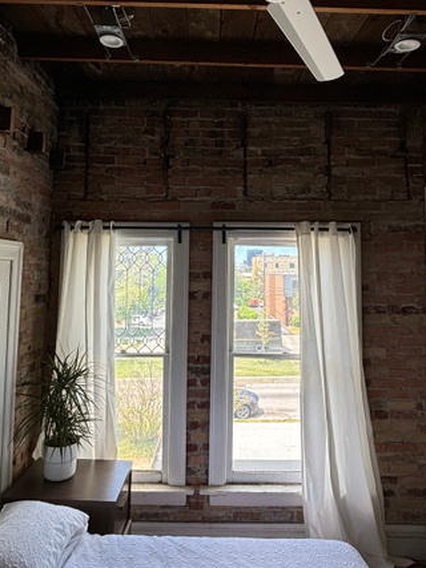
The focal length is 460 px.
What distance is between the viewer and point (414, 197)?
3273mm

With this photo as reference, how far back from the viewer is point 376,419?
3311mm

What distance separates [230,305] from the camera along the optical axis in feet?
10.9

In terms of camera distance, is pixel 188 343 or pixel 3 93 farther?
pixel 188 343

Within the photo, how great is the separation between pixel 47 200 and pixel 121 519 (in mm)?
2045

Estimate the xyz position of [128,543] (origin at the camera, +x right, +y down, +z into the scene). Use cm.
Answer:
(-40, 120, 232)

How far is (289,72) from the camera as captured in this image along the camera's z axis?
2.87 metres

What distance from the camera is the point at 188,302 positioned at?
3.27 m

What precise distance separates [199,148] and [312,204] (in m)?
0.91

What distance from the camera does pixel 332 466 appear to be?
316 centimetres

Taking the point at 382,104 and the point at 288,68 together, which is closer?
the point at 288,68

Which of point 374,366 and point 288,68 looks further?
point 374,366

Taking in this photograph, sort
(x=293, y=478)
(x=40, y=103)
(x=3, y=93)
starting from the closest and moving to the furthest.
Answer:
(x=3, y=93), (x=40, y=103), (x=293, y=478)

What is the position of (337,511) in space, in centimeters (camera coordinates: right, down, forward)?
(80, 143, 315)

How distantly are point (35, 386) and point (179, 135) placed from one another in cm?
194

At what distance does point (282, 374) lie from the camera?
338cm

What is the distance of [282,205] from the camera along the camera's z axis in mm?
3270

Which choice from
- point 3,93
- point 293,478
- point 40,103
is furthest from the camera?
point 293,478

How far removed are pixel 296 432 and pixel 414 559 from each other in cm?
109

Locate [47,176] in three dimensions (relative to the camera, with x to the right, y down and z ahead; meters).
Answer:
(-1.13, -0.75, 3.09)

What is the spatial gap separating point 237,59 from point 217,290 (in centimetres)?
153

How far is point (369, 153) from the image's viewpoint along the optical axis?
3261mm

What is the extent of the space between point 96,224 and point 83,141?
2.05 ft
